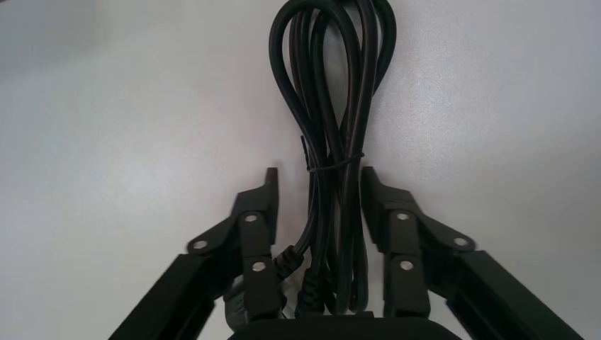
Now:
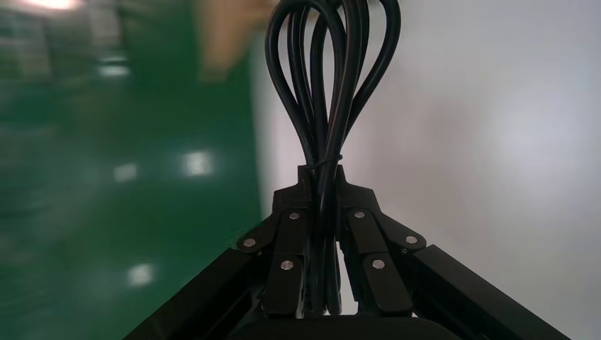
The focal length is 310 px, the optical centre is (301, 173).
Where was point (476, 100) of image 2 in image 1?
[238, 149]
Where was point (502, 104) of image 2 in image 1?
[276, 151]
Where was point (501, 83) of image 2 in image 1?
[267, 118]
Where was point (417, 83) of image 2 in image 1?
[139, 128]
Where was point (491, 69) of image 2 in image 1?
[247, 95]
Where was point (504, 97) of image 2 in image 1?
[277, 139]
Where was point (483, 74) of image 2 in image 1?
[238, 105]
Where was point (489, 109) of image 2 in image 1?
[259, 161]
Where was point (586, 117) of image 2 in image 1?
[389, 159]
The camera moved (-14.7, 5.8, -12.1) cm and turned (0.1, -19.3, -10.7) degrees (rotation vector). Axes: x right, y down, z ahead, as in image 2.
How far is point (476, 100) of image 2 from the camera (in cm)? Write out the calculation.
Match in image 1: (238, 149)
Lens distortion: small
With the camera's turn undone = (238, 149) rotated by (-0.1, 19.3, 10.7) degrees = (348, 148)
Parallax in x = 348 - 476 = -128 px
Pixels from centre = 348 - 301 = 47 px
Depth = (focal length · move right - pixels from centre · move ahead) / parallax = (310 · (-14.7) - 47 · (-12.1)) / (-128) = (-4557 - (-568.7)) / (-128) = -3988.3 / (-128) = 31.2 cm
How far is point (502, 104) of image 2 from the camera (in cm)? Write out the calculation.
Match in image 1: (276, 151)
Lens distortion: small
With the camera's turn undone = (276, 151) rotated by (-0.1, 19.3, 10.7) degrees = (386, 156)
Parallax in x = 386 - 502 = -116 px
Pixels from centre = 386 - 301 = 85 px
Depth = (focal length · move right - pixels from centre · move ahead) / parallax = (310 · (-14.7) - 85 · (-12.1)) / (-116) = (-4557 - (-1028.5)) / (-116) = -3528.5 / (-116) = 30.4 cm
